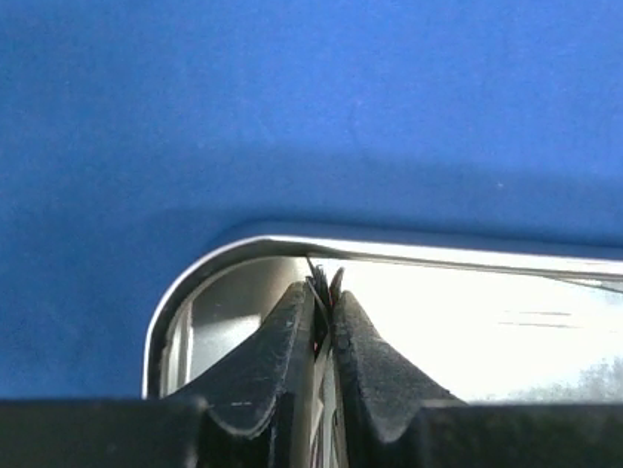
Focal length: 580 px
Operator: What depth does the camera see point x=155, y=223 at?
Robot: It's roughly 6.6 in from the lens.
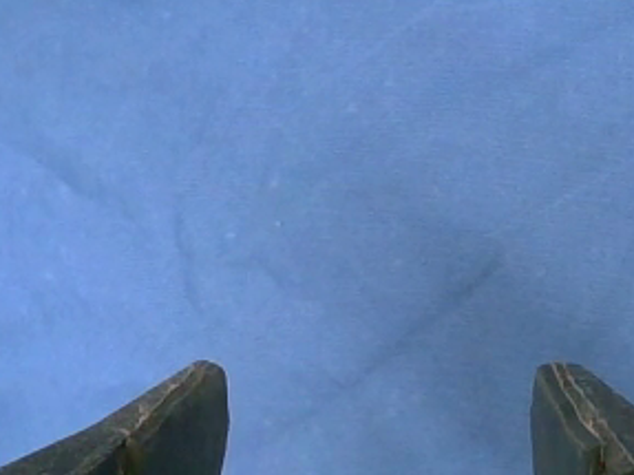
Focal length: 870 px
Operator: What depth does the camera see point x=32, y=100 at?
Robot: It's roughly 11.4 in from the lens.
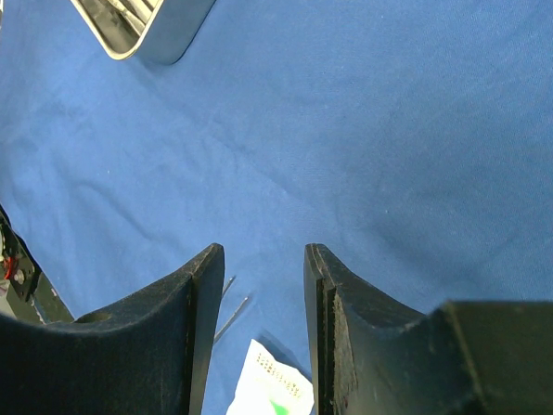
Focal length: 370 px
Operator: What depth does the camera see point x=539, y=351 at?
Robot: It's roughly 1.2 in from the lens.
